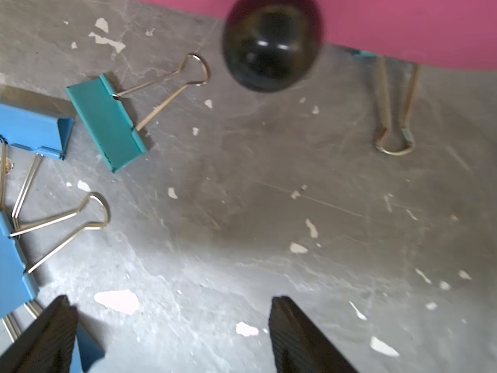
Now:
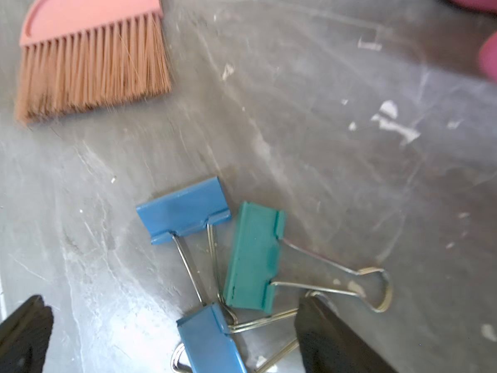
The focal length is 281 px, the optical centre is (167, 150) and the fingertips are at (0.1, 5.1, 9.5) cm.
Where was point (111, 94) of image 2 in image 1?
out of view
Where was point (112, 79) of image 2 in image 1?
out of view
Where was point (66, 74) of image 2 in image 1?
out of view
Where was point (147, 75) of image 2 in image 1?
out of view
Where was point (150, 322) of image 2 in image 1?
out of view
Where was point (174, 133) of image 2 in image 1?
out of view
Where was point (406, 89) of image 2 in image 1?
[114, 5]
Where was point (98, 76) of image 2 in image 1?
out of view
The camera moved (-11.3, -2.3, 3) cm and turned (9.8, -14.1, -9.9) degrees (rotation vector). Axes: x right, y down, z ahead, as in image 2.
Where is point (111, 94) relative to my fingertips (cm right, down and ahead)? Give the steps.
In image 1: out of view, so can't triangulate
Estimated depth ≈ 19.6 cm
Right of the camera ≈ -3.9 cm
Down from the camera ≈ -3.7 cm
From the fingertips = (right, down, depth) − fingertips = (-3.9, -3.7, 19.6) − (0.1, 5.1, 9.5) = (-4.0, -8.8, 10.1) cm
Would closing now pinch that exact spot? no
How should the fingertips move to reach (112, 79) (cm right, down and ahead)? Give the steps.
In image 1: out of view, so can't triangulate
Estimated depth ≈ 20.0 cm
Right of the camera ≈ -3.9 cm
Down from the camera ≈ -4.7 cm
From the fingertips = (right, down, depth) − fingertips = (-3.9, -4.7, 20.0) − (0.1, 5.1, 9.5) = (-4.0, -9.8, 10.5) cm
Would closing now pinch that exact spot? no
